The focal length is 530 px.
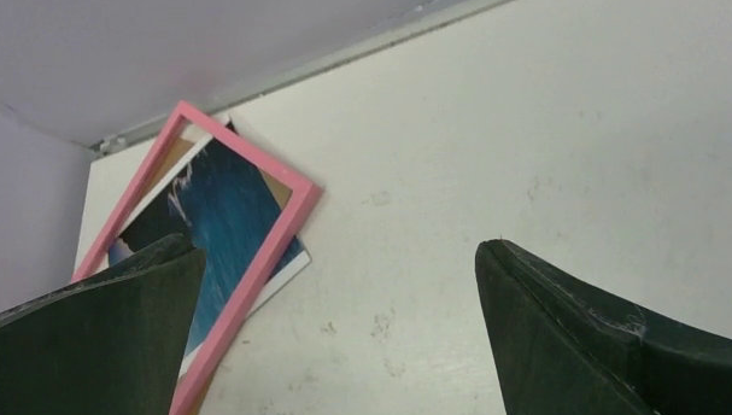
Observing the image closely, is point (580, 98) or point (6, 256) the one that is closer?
point (580, 98)

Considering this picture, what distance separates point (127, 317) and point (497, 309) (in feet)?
0.28

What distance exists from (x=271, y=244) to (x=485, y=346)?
28.5 centimetres

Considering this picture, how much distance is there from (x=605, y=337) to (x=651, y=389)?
0.040 feet

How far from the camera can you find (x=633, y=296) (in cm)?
46.7

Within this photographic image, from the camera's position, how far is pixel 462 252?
0.56 meters

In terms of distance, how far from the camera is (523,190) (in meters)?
0.54

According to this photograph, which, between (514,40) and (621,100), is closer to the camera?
(621,100)

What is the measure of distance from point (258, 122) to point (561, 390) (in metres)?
0.71

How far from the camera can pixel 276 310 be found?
65.0 cm

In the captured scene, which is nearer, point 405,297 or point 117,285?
point 117,285

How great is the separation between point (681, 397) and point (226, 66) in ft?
2.59

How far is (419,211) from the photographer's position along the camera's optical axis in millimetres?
594

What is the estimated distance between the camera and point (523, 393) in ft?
0.37

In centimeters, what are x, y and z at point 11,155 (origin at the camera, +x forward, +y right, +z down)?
(85.8, -60.4, -8.9)

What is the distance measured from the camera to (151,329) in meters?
0.11

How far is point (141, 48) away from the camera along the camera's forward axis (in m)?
0.72

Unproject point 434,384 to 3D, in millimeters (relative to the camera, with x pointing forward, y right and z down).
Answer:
(531, 68, 175)

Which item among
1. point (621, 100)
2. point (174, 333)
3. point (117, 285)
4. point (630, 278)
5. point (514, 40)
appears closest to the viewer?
point (117, 285)

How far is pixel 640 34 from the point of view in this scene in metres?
0.53

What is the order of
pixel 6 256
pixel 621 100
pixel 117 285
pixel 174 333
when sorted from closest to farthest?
pixel 117 285 → pixel 174 333 → pixel 621 100 → pixel 6 256

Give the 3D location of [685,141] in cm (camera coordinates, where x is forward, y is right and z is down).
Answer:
(48.0, 29.0, -6.0)

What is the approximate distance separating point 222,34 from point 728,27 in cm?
58.1
